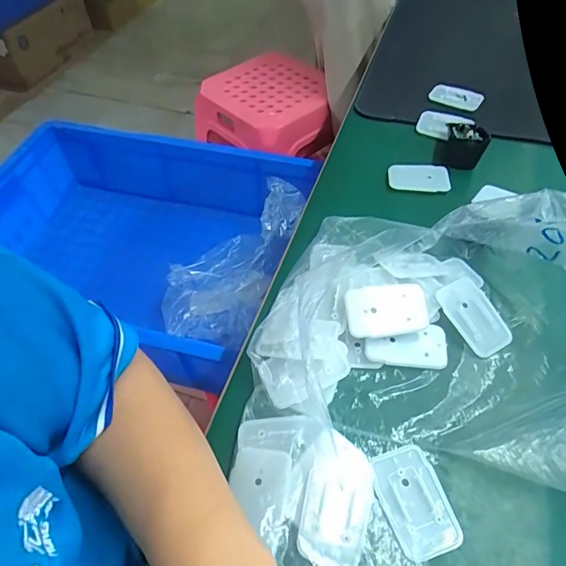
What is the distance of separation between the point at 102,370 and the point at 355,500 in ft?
0.627

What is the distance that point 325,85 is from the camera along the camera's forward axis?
1020mm

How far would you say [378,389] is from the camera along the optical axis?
0.358 m

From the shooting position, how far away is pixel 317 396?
1.137 feet

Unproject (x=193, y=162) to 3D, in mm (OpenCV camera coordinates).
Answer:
(-162, -218, 785)

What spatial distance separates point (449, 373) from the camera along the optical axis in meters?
0.364

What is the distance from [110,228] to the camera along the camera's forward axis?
0.865 metres

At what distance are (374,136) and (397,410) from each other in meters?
0.365

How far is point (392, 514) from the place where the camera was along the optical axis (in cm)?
30.0

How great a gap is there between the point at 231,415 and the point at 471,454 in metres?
0.183

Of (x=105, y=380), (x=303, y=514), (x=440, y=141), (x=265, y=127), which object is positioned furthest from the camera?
(x=265, y=127)

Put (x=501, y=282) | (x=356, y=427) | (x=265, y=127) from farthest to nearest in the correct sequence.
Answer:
1. (x=265, y=127)
2. (x=501, y=282)
3. (x=356, y=427)

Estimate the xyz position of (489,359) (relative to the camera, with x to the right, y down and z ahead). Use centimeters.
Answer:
(17.7, 6.6, 37.1)

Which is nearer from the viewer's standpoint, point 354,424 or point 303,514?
point 303,514

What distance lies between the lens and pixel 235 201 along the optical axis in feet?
2.780

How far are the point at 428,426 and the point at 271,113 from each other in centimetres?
86.7

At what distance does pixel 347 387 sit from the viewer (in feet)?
1.178

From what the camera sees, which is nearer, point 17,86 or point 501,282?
point 501,282

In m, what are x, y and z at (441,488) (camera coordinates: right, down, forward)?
(0.114, 0.147, 0.312)

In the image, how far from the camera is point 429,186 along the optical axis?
51.2 cm

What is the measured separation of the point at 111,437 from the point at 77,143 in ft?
2.350

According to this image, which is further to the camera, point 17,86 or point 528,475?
point 17,86

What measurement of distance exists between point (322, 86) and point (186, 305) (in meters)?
0.657
